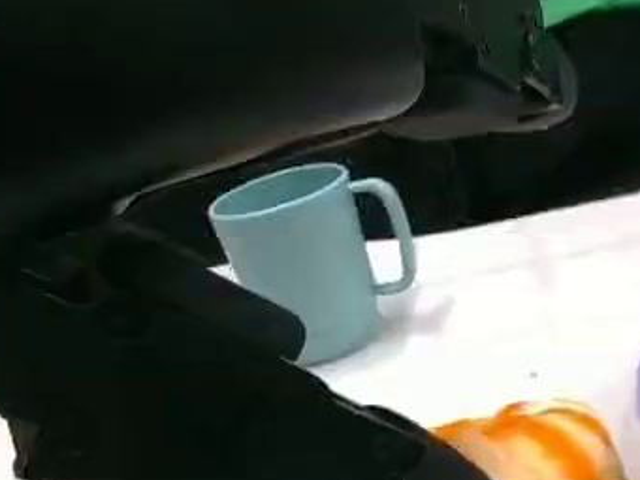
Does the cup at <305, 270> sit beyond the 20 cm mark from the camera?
yes

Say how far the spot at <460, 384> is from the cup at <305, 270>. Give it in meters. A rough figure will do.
0.10 m

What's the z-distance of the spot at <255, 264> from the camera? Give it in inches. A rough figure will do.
16 in

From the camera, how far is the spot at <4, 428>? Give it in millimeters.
458 mm

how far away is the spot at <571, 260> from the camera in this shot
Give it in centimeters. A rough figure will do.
44 cm

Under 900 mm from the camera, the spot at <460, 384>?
yes

